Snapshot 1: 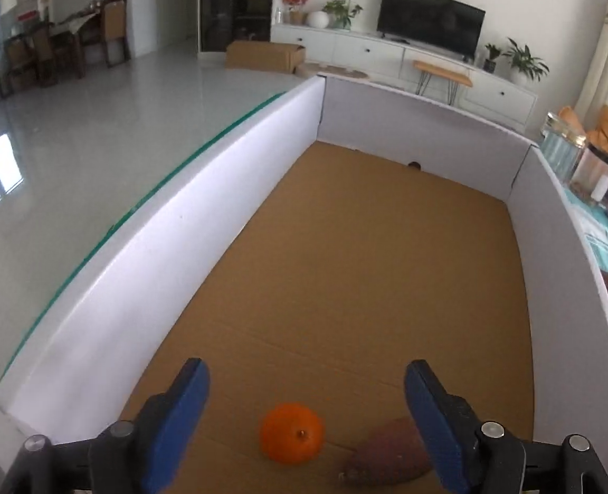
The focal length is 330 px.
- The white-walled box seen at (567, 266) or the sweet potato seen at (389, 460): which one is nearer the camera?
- the sweet potato
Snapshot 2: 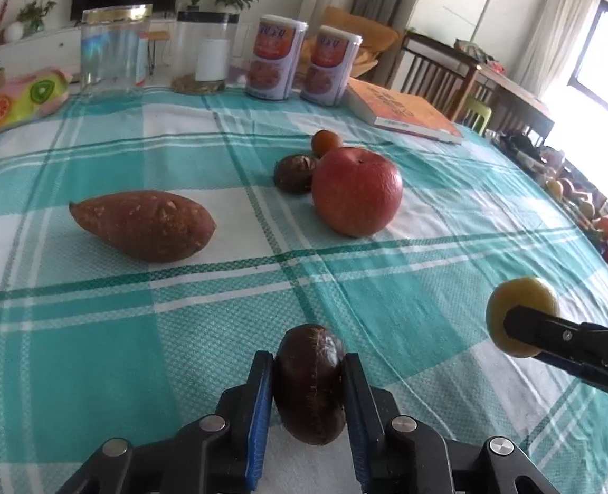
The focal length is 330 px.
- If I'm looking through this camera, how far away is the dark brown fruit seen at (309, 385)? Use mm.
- 104 millimeters
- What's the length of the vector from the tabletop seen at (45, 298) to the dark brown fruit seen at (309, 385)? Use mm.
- 150 millimeters
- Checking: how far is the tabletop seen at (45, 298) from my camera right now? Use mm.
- 137 millimeters
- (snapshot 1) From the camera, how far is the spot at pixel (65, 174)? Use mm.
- 1361 millimeters
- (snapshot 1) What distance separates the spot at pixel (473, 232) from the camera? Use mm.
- 332 millimeters
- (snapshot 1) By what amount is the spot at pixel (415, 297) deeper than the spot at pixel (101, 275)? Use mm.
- 126 millimeters
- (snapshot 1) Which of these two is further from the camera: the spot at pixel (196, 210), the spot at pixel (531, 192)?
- the spot at pixel (531, 192)
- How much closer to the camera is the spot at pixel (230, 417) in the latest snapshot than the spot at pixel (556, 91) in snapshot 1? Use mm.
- 1873 millimeters
